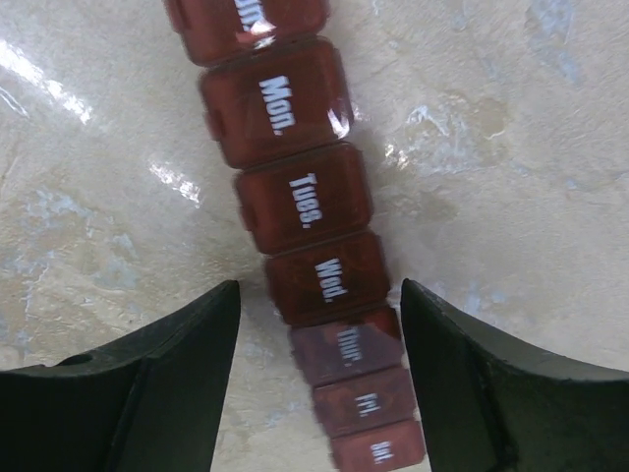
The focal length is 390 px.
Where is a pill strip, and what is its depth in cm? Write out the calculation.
Pixel: (302, 191)
Opposite edges: (255, 244), (370, 203)
Span in pixels = sqrt((370 - 255)^2 + (244 - 203)^2) = 122 px
Physical span ≈ 3.8 cm
Distance = focal length * physical span / span in pixels = 390 * 3.8 / 122 = 12.1 cm
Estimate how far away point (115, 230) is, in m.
0.140
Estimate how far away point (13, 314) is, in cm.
14.9
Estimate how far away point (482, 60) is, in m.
0.128
